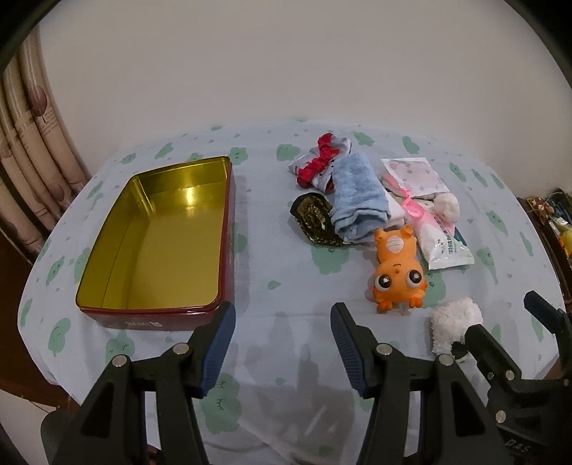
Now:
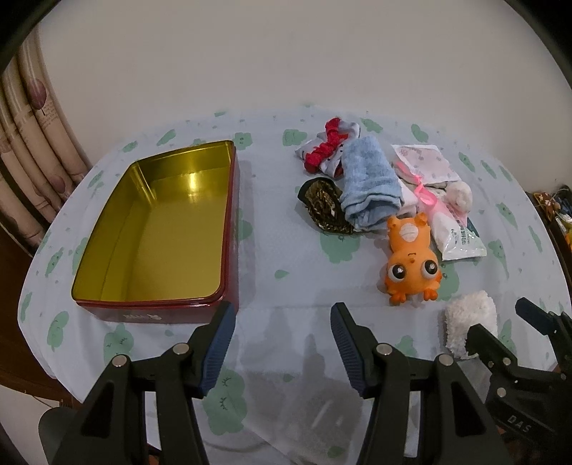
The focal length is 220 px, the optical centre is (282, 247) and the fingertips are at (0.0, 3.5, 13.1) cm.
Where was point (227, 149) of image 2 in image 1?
[224, 165]
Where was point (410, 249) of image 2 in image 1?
[395, 260]
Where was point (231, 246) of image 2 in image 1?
[227, 258]
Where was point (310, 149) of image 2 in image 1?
[303, 164]
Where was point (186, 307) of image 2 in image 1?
[185, 315]
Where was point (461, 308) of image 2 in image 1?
[446, 315]
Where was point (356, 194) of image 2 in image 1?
[345, 208]
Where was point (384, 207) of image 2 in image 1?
[371, 220]
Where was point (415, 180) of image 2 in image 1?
[403, 193]
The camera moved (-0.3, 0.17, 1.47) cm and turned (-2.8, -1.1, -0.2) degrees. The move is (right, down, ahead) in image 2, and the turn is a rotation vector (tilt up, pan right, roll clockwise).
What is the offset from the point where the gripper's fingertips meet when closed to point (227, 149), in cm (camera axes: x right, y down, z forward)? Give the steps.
Match in image 1: (224, 165)
Lens distortion: small
Corrected for the turn = (224, 165) rotated by (2.8, 1.1, 0.2) degrees = (228, 153)
Disparity in y = 153 - 149 = 4 px, too small to triangulate
Depth by eye ~ 29.0 cm
Right of the camera ~ -7.8 cm
Down from the camera ~ -14.1 cm
Offset = (right, down, depth) - fingertips = (-7.8, -14.1, 29.0) - (0.0, 3.5, 13.1) = (-7.8, -17.6, 15.9) cm
Between the fingers? no
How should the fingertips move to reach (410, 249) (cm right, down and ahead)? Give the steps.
Match in image 1: (395, 260)
Lens distortion: too large to triangulate
Depth by eye ~ 17.7 cm
Right of the camera ~ 11.7 cm
Down from the camera ~ 0.2 cm
Offset = (right, down, depth) - fingertips = (11.7, 0.2, 17.7) - (0.0, 3.5, 13.1) = (11.7, -3.3, 4.6) cm
Between the fingers? no
